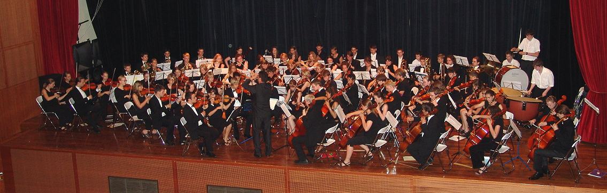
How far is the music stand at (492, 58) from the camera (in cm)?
1271.1
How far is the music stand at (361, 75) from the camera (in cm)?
1228.9
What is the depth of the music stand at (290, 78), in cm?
1207.8
